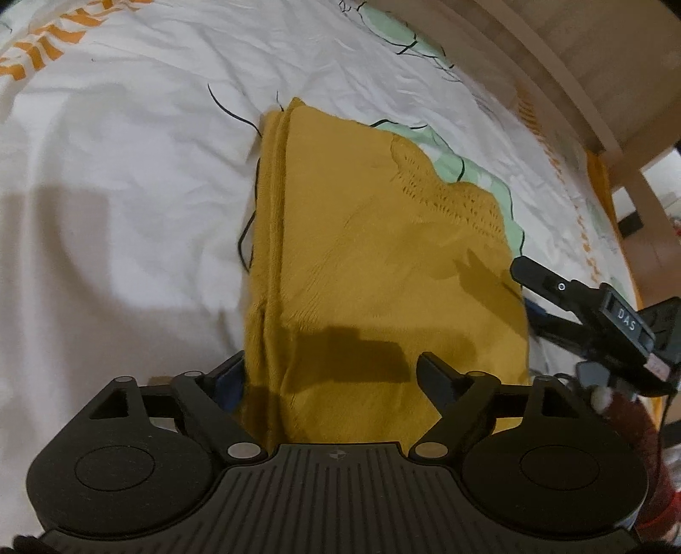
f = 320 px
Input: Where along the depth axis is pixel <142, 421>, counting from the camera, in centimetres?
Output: 6.3 centimetres.
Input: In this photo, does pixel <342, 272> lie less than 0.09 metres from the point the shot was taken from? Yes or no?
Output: No.
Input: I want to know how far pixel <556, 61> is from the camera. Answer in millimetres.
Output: 589 millimetres.
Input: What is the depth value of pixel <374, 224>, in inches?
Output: 6.9 inches.
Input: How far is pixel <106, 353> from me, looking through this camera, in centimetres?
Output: 9.2 centimetres.
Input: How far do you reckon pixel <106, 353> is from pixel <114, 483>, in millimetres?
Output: 67 millimetres.
